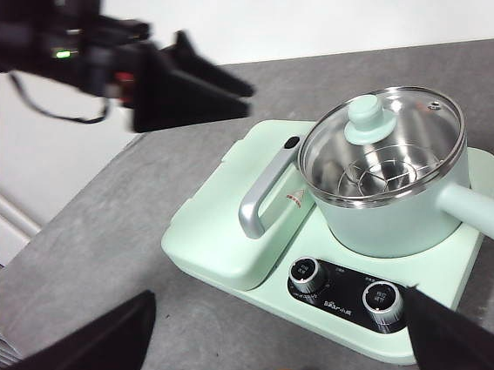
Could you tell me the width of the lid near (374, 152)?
about 9.8 cm
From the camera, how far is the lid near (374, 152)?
about 36.8 cm
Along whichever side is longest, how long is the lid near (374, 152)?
about 15.0 cm
